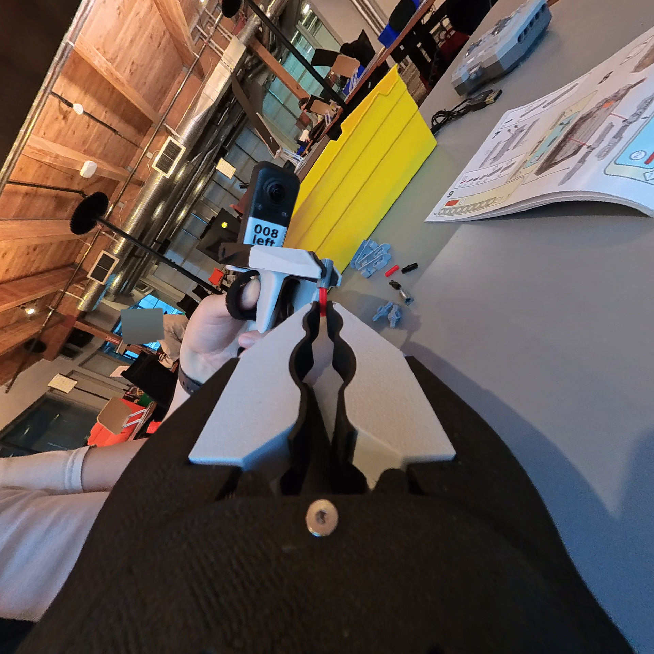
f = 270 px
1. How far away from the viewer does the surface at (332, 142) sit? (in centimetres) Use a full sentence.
From where the picture was taken, the surface at (332, 142) is about 50.4 cm away.
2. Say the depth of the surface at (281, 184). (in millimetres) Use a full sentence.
From where the picture was taken, the surface at (281, 184) is about 255 mm away.
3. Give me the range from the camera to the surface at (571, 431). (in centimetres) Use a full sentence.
Seen from the camera, the surface at (571, 431) lies at a depth of 10.7 cm.
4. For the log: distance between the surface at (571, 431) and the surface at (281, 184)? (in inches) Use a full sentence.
The direct distance between the surface at (571, 431) and the surface at (281, 184) works out to 10.5 in.
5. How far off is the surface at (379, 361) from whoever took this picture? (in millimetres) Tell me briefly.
The depth of the surface at (379, 361) is 93 mm.
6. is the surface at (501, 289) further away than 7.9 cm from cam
yes
